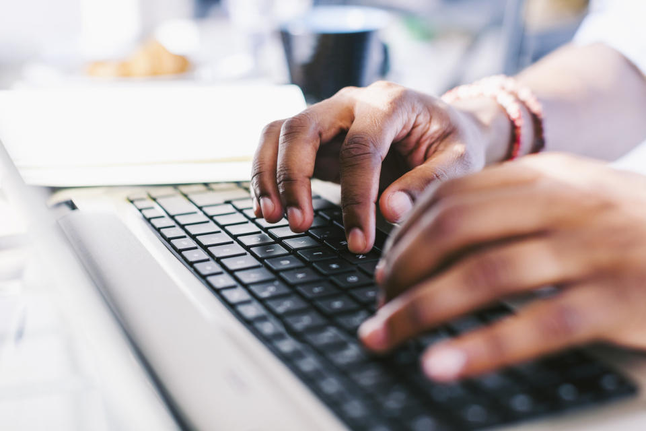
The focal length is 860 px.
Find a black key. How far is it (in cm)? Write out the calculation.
Pixel: (337, 304)
Endpoints: (315, 304), (359, 304)
Size in the image = 359 - 315 = 44 px
Real size ≈ 1.8 cm
Depth = focal length * real size / size in the image = 860 * 1.8 / 44 = 35.2 cm
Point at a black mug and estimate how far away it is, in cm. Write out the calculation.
Pixel: (334, 49)
Endpoints: (287, 64), (387, 23)
Size in the image = sqrt((387 - 287)^2 + (64 - 23)^2) = 108 px
Real size ≈ 9.8 cm
Depth = focal length * real size / size in the image = 860 * 9.8 / 108 = 78.0 cm
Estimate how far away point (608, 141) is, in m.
0.741
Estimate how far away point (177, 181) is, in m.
0.571
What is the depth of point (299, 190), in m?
0.465
